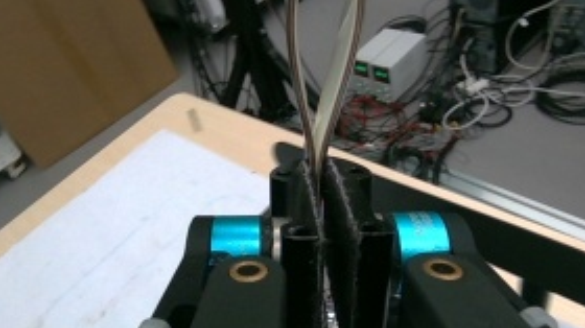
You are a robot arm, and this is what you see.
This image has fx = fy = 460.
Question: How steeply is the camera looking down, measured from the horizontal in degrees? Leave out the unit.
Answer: 39

